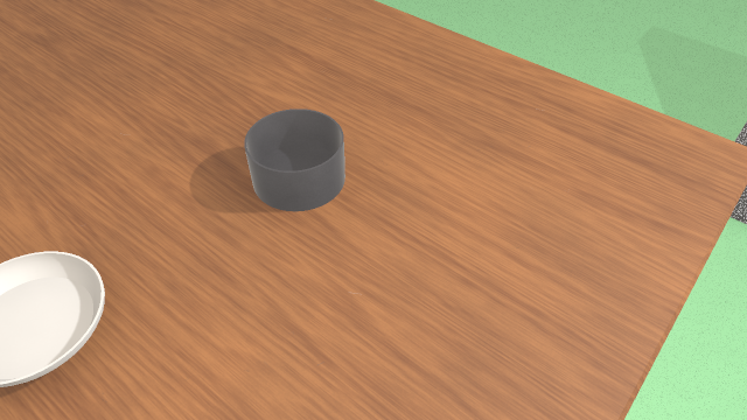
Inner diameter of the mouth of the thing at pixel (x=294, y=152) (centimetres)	4.6
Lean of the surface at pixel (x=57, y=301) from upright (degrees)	90
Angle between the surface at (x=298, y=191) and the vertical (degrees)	0
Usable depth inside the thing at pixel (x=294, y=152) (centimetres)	2.3
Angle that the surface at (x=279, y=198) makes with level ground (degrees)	89
